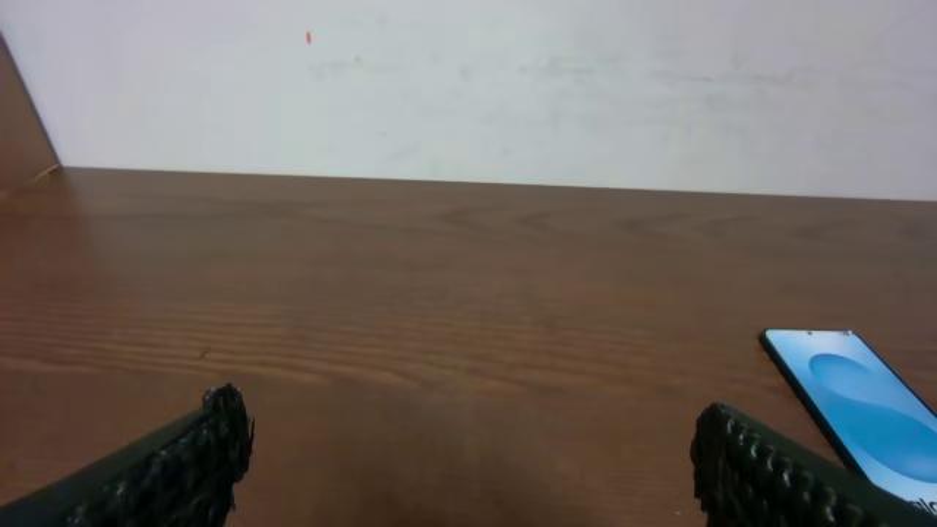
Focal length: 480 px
The range from the camera to the phone is 30 centimeters.
Lining my fingers up with the phone takes a sideways move of 25 centimeters right.
